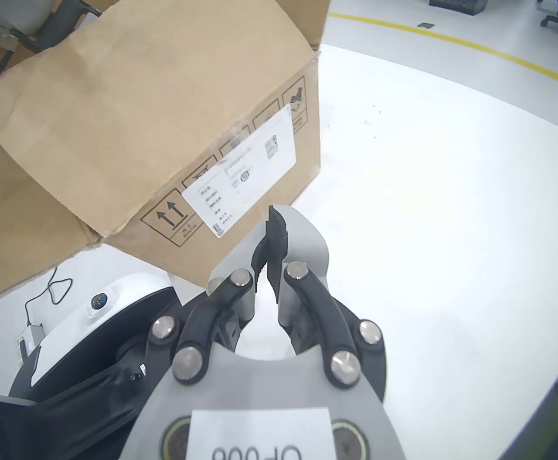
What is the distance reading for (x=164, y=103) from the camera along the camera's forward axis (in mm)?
140

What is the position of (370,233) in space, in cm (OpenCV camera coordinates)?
(12.6, 1.3, 25.7)

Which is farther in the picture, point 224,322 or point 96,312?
point 96,312

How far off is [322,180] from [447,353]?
24.7 cm

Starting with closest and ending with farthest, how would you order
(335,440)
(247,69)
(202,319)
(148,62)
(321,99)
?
1. (335,440)
2. (202,319)
3. (148,62)
4. (247,69)
5. (321,99)

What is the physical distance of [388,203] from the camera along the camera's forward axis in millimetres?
271

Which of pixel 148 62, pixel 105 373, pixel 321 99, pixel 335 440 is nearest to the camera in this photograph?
pixel 335 440

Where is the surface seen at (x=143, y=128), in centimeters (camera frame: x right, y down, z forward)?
(-8.4, -6.3, 13.6)

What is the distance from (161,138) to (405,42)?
91.31 inches

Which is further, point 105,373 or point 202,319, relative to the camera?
point 105,373

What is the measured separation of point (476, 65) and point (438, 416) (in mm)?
2100

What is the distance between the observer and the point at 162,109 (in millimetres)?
139

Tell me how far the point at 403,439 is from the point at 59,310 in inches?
57.00

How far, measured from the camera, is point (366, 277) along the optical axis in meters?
0.235

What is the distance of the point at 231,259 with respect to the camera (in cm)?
9.8

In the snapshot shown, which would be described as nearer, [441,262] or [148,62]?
[148,62]

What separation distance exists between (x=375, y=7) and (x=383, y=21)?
1.337 ft

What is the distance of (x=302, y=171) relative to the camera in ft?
0.901

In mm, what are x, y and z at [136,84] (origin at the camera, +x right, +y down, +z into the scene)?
(-87, -91, 131)

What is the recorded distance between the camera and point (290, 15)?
0.169m

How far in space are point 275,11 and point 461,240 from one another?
0.301 metres

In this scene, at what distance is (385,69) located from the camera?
0.407m

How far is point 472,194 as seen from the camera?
0.814ft
